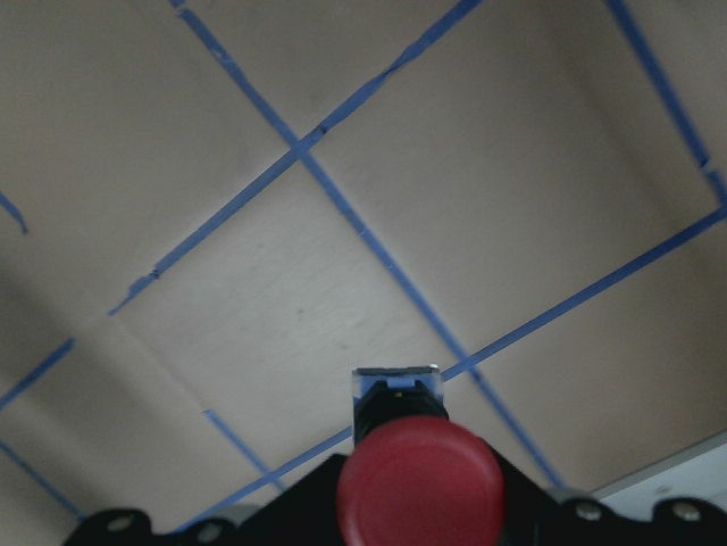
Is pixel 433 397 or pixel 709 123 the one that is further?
pixel 709 123

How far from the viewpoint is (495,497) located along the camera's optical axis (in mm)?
123

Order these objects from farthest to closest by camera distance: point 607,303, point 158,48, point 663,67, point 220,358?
1. point 220,358
2. point 607,303
3. point 158,48
4. point 663,67

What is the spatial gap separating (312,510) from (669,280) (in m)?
0.410

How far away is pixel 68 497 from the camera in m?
0.615

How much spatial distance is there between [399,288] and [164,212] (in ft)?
0.707

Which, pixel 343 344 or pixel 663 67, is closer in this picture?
pixel 663 67

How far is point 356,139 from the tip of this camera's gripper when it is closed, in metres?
0.305

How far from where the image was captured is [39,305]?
515 millimetres

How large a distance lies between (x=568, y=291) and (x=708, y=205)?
121 mm

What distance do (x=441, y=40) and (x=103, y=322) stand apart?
15.73 inches

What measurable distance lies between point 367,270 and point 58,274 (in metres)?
0.295

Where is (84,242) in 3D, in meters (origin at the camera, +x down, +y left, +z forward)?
(-0.028, 0.257, 0.482)

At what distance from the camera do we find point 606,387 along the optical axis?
18.70 inches

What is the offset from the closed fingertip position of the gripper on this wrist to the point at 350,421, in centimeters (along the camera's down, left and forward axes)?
(8.9, 2.7, 36.4)

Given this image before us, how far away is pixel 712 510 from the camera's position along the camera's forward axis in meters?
0.105

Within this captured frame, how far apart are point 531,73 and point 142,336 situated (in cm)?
41.7

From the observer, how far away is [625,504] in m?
0.516

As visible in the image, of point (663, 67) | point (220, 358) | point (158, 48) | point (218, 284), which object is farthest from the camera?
point (220, 358)

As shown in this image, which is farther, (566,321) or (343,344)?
(343,344)

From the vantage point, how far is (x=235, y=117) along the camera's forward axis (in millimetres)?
421

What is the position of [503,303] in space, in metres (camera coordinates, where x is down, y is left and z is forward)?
(0.026, -0.119, 0.455)

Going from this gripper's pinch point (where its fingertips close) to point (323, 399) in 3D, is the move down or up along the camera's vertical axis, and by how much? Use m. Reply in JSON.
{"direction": "down", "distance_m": 0.066}

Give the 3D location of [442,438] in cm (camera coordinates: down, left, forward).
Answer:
(3.9, -1.8, 12.6)

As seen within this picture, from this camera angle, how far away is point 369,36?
1.268ft

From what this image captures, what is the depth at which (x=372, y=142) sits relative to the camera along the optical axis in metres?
0.416

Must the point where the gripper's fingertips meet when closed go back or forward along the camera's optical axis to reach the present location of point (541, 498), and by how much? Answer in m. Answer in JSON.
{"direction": "back", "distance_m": 0.045}
